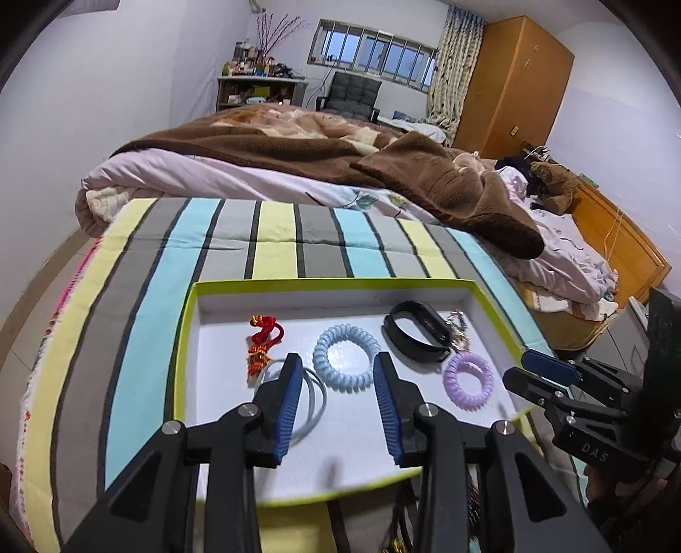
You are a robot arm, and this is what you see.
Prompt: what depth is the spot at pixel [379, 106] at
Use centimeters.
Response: 201.4 centimeters

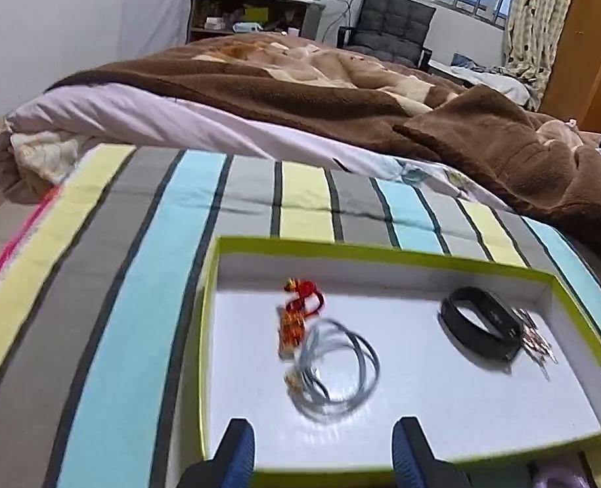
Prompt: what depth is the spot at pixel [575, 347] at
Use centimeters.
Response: 26.1 centimeters

